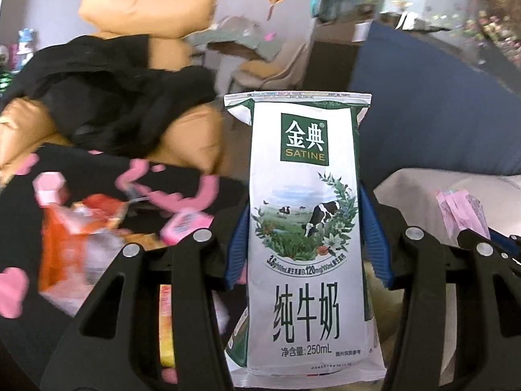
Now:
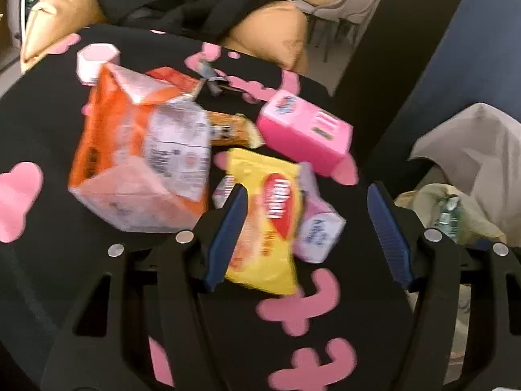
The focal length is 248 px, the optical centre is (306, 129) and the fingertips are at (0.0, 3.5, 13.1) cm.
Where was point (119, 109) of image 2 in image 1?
[63, 237]
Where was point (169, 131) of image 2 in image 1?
[99, 254]
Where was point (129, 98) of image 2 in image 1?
[68, 230]
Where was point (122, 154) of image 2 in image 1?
[70, 270]
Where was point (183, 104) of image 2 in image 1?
[105, 234]
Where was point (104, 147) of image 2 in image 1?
[58, 264]
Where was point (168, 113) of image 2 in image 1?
[97, 240]
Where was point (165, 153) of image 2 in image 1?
[98, 270]
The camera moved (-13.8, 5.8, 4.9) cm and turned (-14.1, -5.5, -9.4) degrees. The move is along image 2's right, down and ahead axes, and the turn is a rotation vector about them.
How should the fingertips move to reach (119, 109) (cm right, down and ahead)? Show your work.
In image 1: (63, 237)
Lens distortion: too large to triangulate
Depth ≈ 18.1 cm
Right of the camera ≈ -17.4 cm
Down from the camera ≈ -1.8 cm
From the fingertips = (right, down, depth) - fingertips = (-17.4, -1.8, 18.1) - (0.0, 3.5, 13.1) = (-17.4, -5.3, 5.0) cm
Between the fingers? no
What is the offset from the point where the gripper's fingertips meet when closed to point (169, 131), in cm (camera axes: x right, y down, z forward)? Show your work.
In image 1: (99, 254)
Lens distortion: too large to triangulate
Depth ≈ 20.3 cm
Right of the camera ≈ -12.6 cm
Down from the camera ≈ 0.3 cm
From the fingertips = (right, down, depth) - fingertips = (-12.6, 0.3, 20.3) - (0.0, 3.5, 13.1) = (-12.6, -3.2, 7.2) cm
Between the fingers? no
